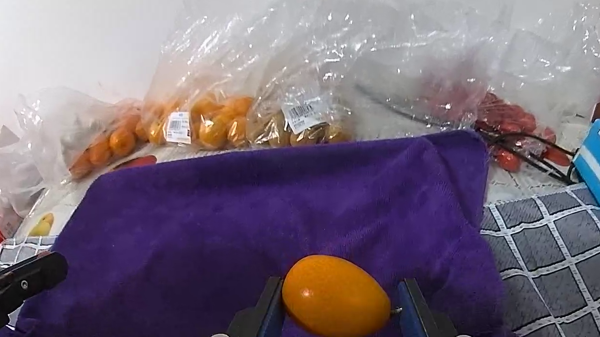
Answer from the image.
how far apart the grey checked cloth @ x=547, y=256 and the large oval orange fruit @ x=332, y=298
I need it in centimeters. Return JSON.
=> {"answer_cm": 16.6}
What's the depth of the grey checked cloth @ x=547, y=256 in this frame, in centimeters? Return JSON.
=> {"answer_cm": 17.3}
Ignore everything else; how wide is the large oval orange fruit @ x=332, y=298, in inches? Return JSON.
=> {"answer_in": 1.6}
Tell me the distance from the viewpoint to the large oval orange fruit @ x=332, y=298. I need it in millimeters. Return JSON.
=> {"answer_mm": 100}
